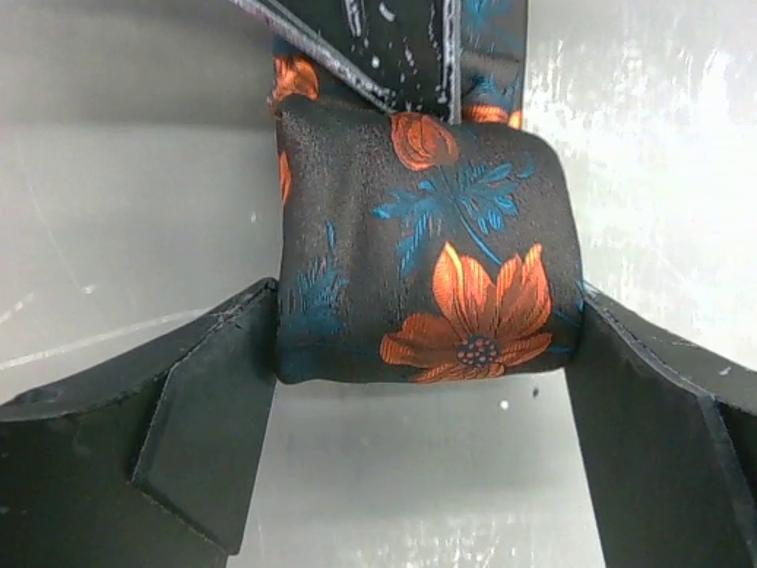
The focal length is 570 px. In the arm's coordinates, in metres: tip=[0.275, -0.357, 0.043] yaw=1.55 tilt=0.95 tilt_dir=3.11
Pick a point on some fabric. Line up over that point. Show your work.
Fabric: at (431, 253)
Where the gripper would land: (418, 291)
Gap right in the image ≈ 0.003 m
Gap up in the image ≈ 0.010 m
Image right, in the arm's axes = (cos(yaw), sin(yaw)) = (cos(1.55), sin(1.55)) = (0.021, 1.000)
Image up, in the arm's axes = (-sin(yaw), cos(yaw)) = (-1.000, 0.021)
Move = gap right · image right + gap up · image up = 0.003 · (0.021, 1.000) + 0.010 · (-1.000, 0.021) = (-0.010, 0.003) m
Goal = tip + move = (0.275, -0.357) + (-0.010, 0.003) = (0.265, -0.354) m
Length of the move = √((-0.010)² + 0.003²) = 0.010 m
Lined up to begin with (within 0.02 m)? 0.010 < 0.02, so yes
